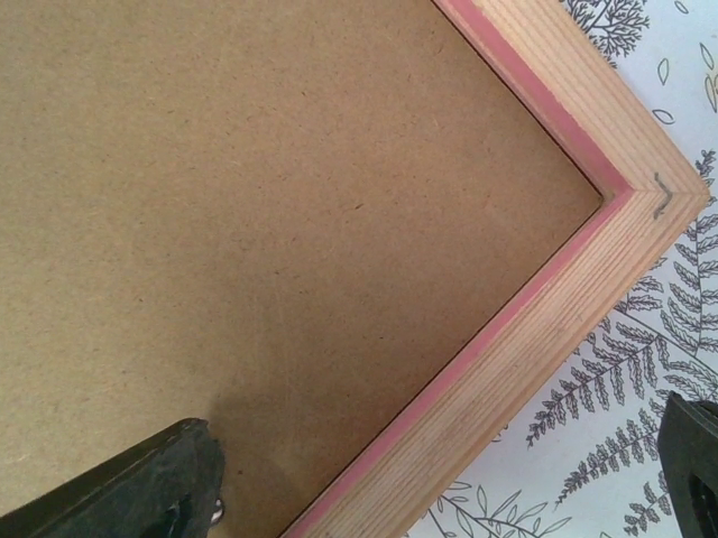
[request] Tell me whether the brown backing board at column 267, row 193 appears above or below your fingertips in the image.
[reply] Above
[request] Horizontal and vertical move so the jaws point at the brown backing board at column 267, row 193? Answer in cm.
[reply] Left 4cm, up 4cm
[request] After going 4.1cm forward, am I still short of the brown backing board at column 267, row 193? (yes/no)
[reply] No
